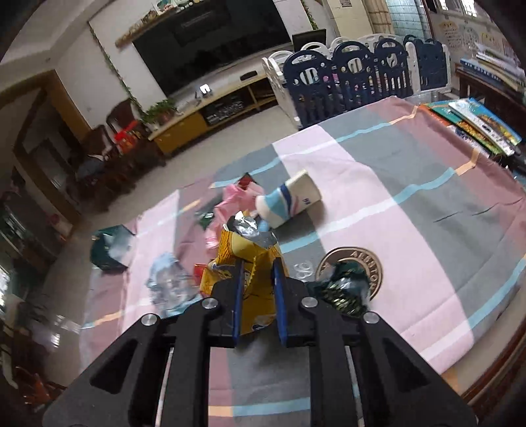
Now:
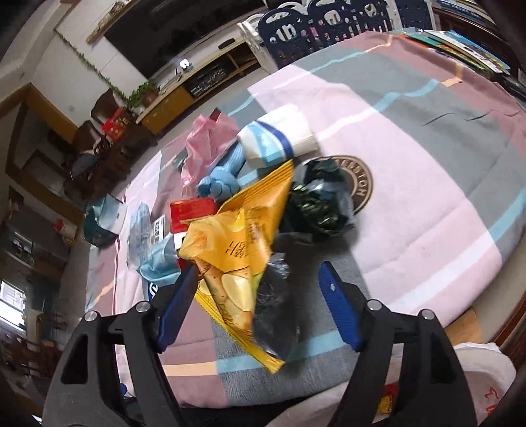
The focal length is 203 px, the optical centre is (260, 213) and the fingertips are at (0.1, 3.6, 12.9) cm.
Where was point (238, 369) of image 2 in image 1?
[253, 413]
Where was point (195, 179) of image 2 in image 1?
[220, 244]
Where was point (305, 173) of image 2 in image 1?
[333, 272]
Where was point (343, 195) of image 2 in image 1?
[365, 291]
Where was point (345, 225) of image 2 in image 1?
[363, 312]
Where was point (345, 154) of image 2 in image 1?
[362, 247]
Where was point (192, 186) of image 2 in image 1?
[217, 251]
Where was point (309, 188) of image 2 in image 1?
[340, 286]
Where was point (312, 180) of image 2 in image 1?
[340, 278]
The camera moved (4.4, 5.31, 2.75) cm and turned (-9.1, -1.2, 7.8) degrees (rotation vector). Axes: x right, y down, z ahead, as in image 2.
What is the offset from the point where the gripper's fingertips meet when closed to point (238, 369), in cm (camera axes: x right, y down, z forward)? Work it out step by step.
Same point in image 1: (253, 413)
Lens distortion: too large to triangulate
Depth by eye ≈ 14.7 cm
Right of the camera ≈ -2.0 cm
Down from the camera ≈ 14.6 cm
From the fingertips = (right, down, depth) − fingertips = (-2.0, 14.6, 14.7) − (0.1, 3.6, 12.9) = (-2.1, 11.0, 1.8) cm
Between the fingers? no
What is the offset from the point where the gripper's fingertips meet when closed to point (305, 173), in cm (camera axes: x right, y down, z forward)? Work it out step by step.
Same point in image 1: (333, 272)
Lens distortion: too large to triangulate
Depth by eye ≈ 16.0 cm
Right of the camera ≈ 3.7 cm
Down from the camera ≈ -3.3 cm
From the fingertips = (right, down, depth) − fingertips = (3.7, -3.3, 16.0) − (0.1, 3.6, 12.9) = (3.6, -6.9, 3.1) cm
Between the fingers? no
